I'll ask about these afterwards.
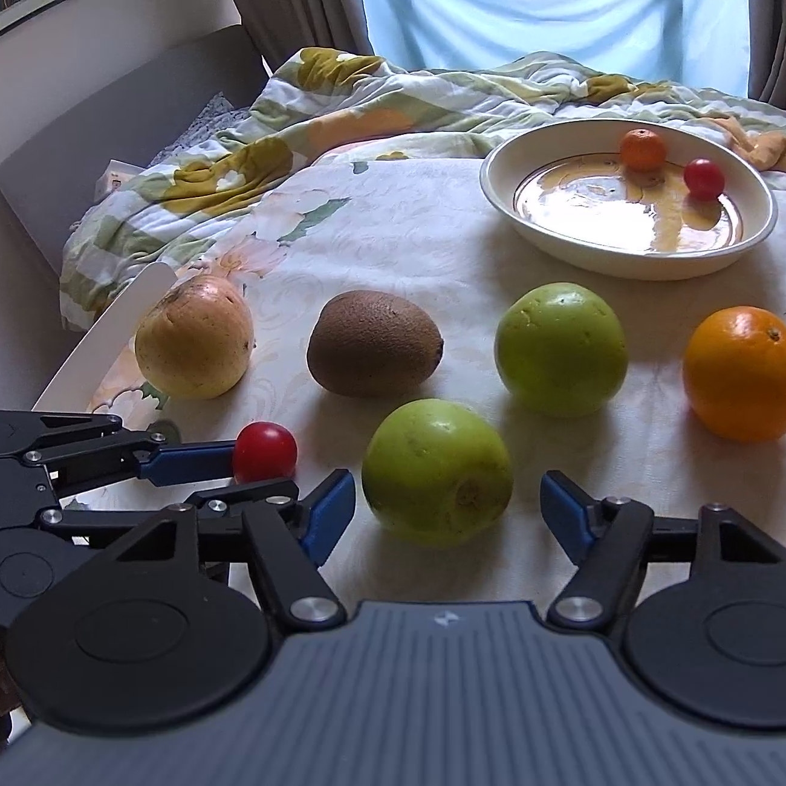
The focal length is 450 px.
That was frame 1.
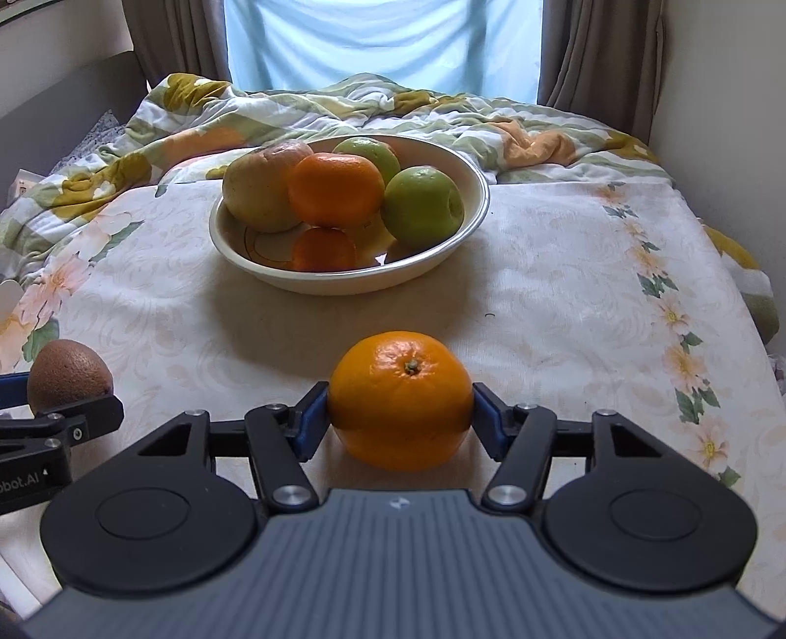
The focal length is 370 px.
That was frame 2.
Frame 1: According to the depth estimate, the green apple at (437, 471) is 0.117 metres from the camera.
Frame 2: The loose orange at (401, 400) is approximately 0.048 metres in width.
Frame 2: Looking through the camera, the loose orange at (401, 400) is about 0.108 metres away.
